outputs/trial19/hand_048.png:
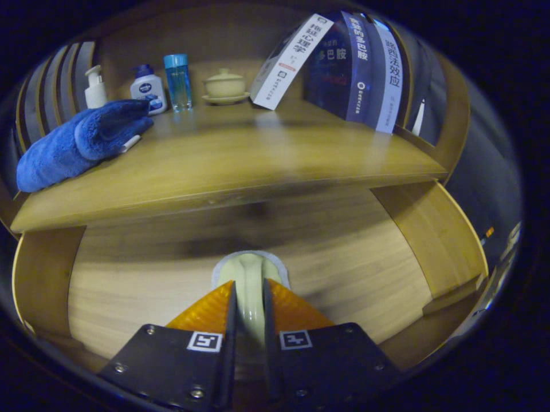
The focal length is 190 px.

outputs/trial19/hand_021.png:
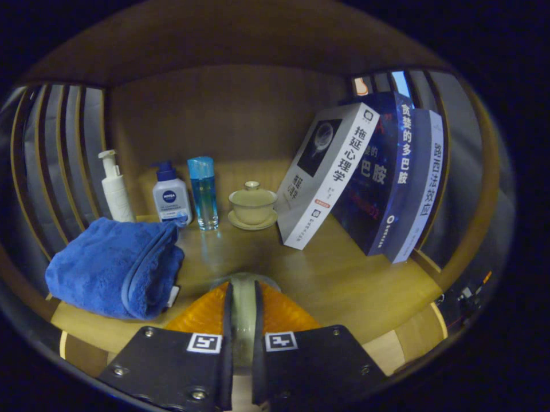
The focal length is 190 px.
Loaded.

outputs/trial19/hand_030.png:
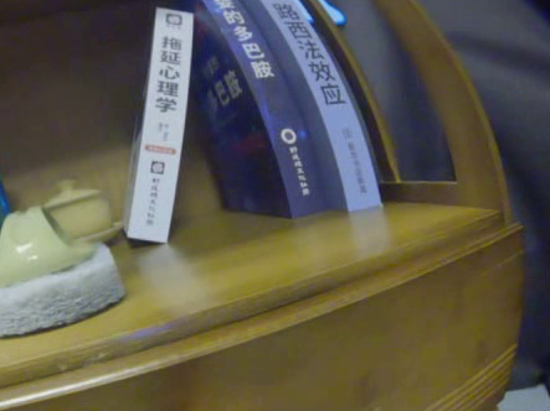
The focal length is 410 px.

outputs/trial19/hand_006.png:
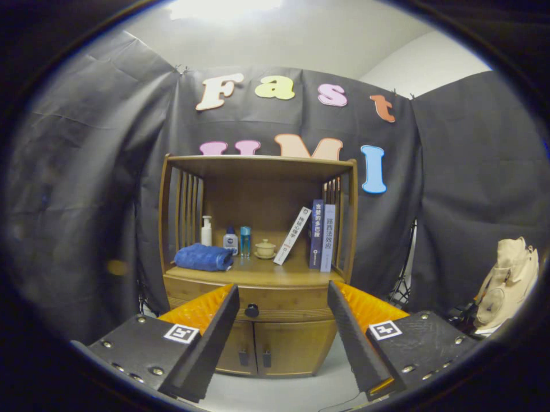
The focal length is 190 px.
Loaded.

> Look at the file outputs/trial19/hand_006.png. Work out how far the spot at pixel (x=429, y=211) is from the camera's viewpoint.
Close to 86.1 cm.
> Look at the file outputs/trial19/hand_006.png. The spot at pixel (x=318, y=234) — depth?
It's roughly 61.1 cm from the lens.
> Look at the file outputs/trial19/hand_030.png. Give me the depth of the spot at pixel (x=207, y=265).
It's about 21.5 cm away.
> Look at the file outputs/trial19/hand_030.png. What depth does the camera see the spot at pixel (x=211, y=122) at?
Estimated at 43.7 cm.
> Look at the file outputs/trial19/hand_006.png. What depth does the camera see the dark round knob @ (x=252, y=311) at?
About 42.4 cm from the camera.
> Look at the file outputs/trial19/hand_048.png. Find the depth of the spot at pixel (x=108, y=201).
Around 8.7 cm.
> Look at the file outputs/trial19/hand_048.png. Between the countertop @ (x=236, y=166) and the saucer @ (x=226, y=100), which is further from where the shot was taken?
The farther one is the saucer.
